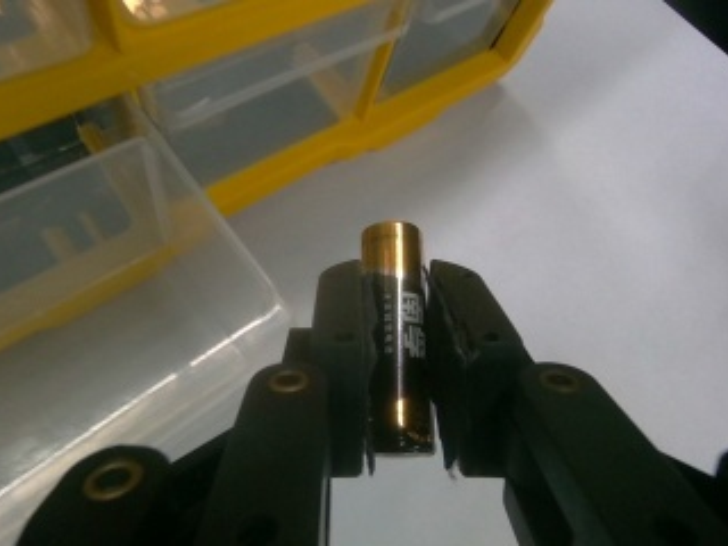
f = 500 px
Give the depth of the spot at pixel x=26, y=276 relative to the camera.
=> 16.5 cm
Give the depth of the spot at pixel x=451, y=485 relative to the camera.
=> 22.8 cm
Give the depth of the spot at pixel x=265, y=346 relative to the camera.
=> 23.0 cm
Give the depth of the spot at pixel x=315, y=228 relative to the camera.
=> 26.3 cm
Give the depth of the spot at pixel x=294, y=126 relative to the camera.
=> 23.7 cm
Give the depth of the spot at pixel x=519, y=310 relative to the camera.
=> 27.7 cm
